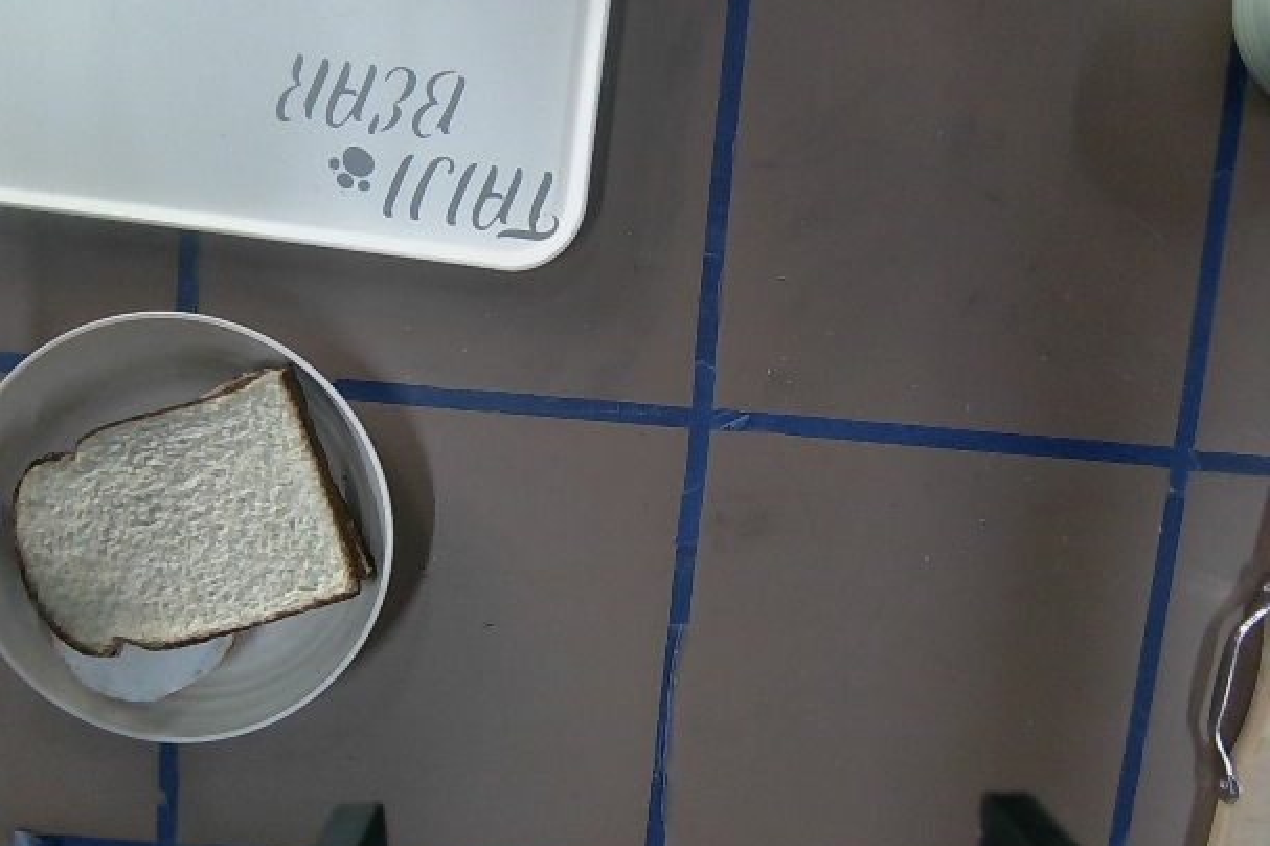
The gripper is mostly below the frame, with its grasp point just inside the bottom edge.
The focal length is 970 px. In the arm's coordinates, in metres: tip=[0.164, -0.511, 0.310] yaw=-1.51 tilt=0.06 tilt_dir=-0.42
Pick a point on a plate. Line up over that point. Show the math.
Plate: at (124, 365)
Spot straight below the gripper: (614, 549)
Offset right in the image ≈ -0.223 m
Offset up in the image ≈ 0.093 m
Image right, in the arm's axes = (cos(yaw), sin(yaw)) = (cos(-1.51), sin(-1.51)) = (0.061, -0.998)
Image up, in the arm's axes = (-sin(yaw), cos(yaw)) = (0.998, 0.061)
Move = offset right × image right + offset up × image up = -0.223 × (0.061, -0.998) + 0.093 × (0.998, 0.061) = (0.079, 0.228) m
New position = tip + move = (0.164, -0.511) + (0.079, 0.228) = (0.243, -0.283) m
Distance to move = √(0.079² + 0.228²) = 0.241 m
Lined up already (within 0.02 m)? 0.241 ≥ 0.02, so no
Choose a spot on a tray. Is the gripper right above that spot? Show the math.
Tray: at (398, 112)
Spot straight below the gripper: (614, 549)
Offset right in the image ≈ -0.095 m
Offset up in the image ≈ 0.205 m
Image right, in the arm's axes = (cos(yaw), sin(yaw)) = (cos(-1.51), sin(-1.51)) = (0.061, -0.998)
Image up, in the arm's axes = (-sin(yaw), cos(yaw)) = (0.998, 0.061)
Move = offset right × image right + offset up × image up = -0.095 × (0.061, -0.998) + 0.205 × (0.998, 0.061) = (0.199, 0.107) m
New position = tip + move = (0.164, -0.511) + (0.199, 0.107) = (0.363, -0.404) m
Distance to move = √(0.199² + 0.107²) = 0.226 m
Lined up (within 0.02 m)? 0.226 ≥ 0.02, so no
